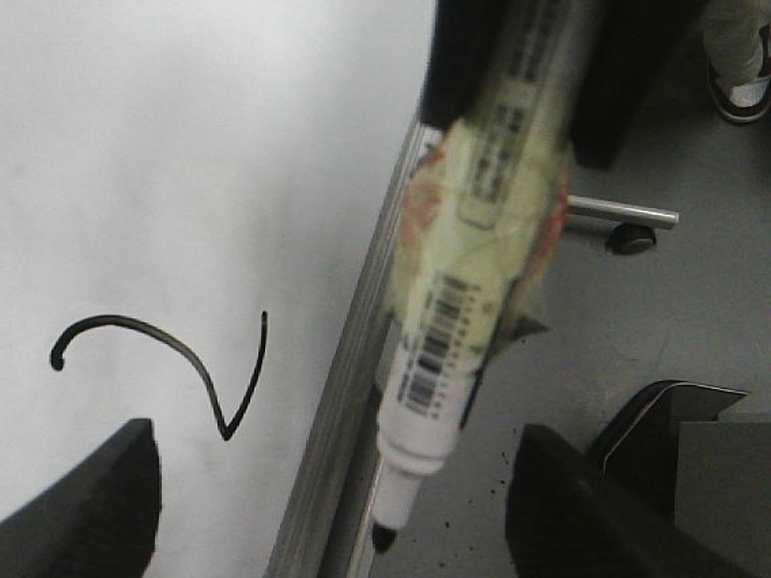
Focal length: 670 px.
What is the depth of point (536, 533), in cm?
10.2
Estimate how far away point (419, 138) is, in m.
0.297
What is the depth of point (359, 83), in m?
0.278
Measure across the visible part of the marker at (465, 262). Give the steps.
True span ≈ 2.3 cm
Endpoints: (396, 251), (539, 275)
Span in pixels = sqrt((539 - 396)^2 + (275 - 251)^2) = 145 px
